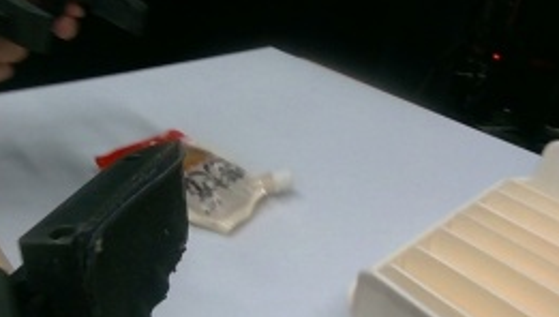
What's the straight distance from the pouch located at <213, 185> over to the surface at <463, 255>? Use inches. Round it. Leave out the unit.
Answer: 8
checking depth order, the pouch located at <213, 185> or the surface at <551, 273> nearer the camera?
Answer: surface at <551, 273>
how far apart the surface at <397, 13> and the surface at <420, 262>
Use inches. Round it. Leave out the unit.
Answer: 57
How much larger is the depth of the surface at <397, 13> than that of the surface at <542, 296>? Use inches. Round it. Leave out the unit.
Answer: 52
Let me know the depth of the surface at <420, 262>. Use inches. Round it. Leave out the unit.
Answer: 11
What depth does the camera see the surface at <260, 142> at? Use inches. Round it. Leave out the unit.
Answer: 20
what depth is the surface at <461, 11> at
Use inches. Round it. Leave out the unit.
Answer: 60
